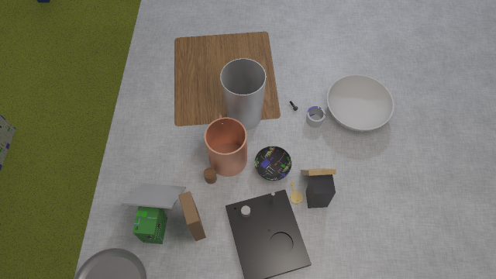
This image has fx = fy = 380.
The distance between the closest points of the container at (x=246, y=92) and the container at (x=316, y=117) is 10.4 cm.
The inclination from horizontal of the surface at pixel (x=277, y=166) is 1 deg.
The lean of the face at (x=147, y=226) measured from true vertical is 90 deg.
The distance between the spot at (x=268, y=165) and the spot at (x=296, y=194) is 9.1 cm.
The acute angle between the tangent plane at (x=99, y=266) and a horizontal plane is 1 deg.
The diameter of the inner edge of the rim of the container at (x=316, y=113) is 3.4 cm.
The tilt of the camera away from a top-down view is 28 deg.
